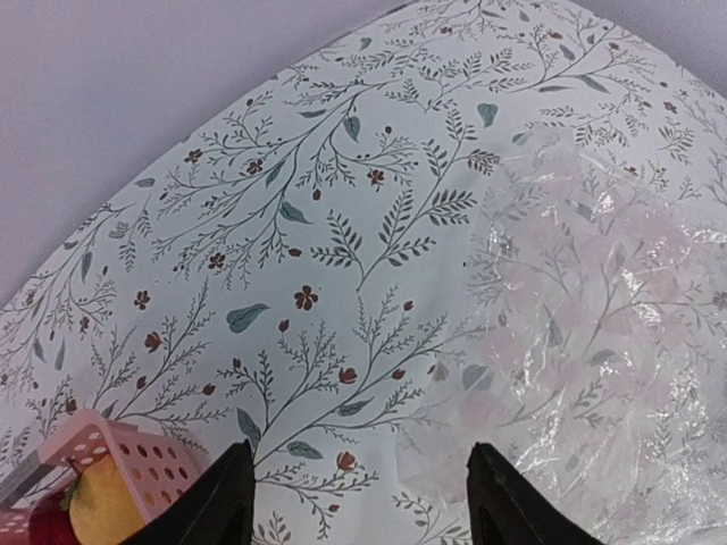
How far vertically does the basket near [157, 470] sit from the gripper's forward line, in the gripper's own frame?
87 mm down

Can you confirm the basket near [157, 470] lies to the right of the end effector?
no

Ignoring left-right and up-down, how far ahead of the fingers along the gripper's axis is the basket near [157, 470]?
roughly 45 mm

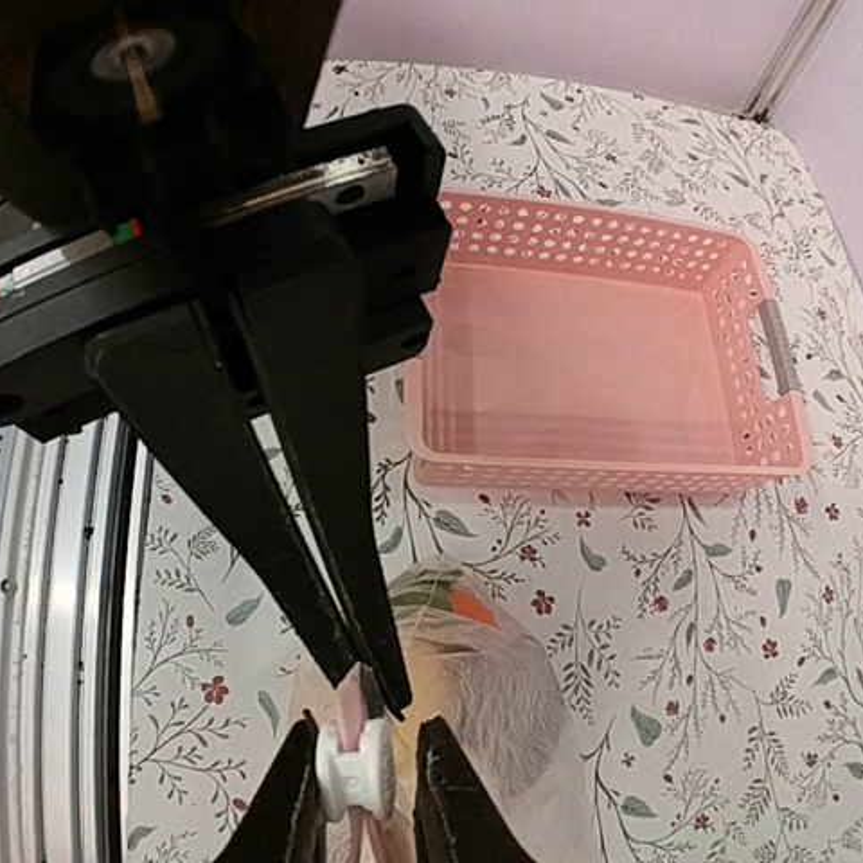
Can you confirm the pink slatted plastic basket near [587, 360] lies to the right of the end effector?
yes

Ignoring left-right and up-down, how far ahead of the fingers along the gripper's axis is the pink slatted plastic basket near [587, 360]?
roughly 379 mm

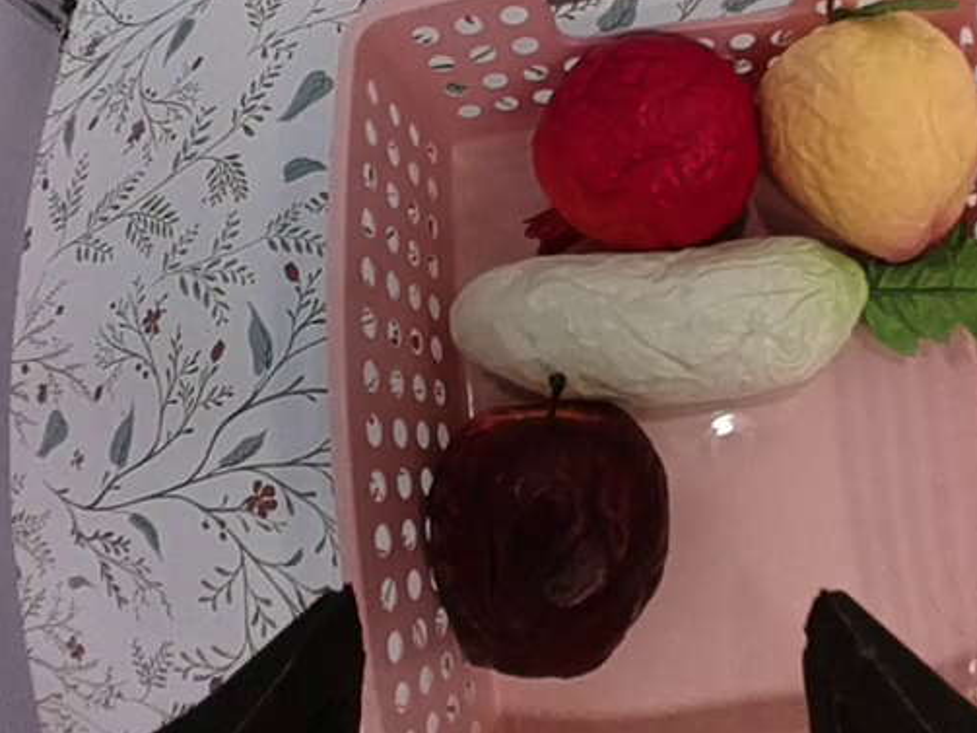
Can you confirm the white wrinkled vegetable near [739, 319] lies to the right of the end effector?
yes

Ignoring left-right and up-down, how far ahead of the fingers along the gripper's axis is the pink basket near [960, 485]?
roughly 92 mm

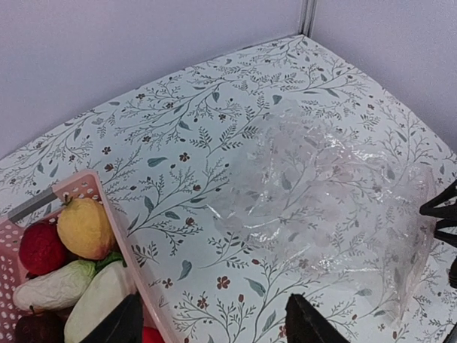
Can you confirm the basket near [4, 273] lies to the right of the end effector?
no

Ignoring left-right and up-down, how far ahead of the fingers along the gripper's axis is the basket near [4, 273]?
roughly 113 mm

